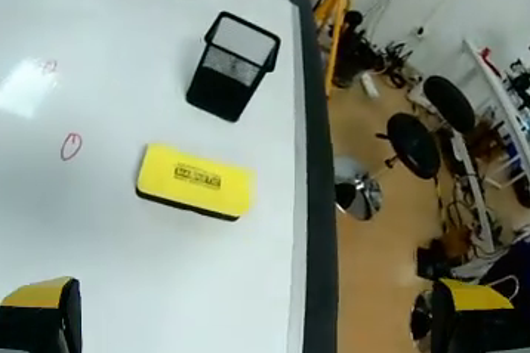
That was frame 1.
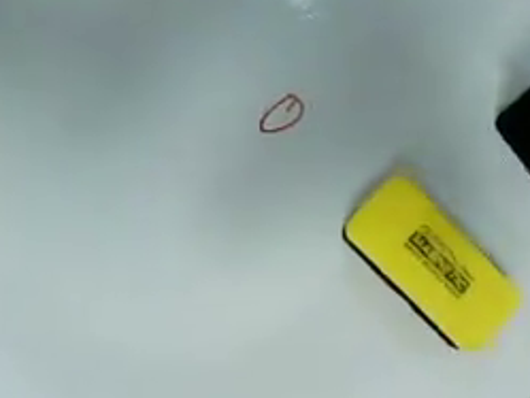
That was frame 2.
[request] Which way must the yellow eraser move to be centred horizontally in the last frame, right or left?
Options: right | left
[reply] left
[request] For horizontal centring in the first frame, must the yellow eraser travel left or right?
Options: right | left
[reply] right
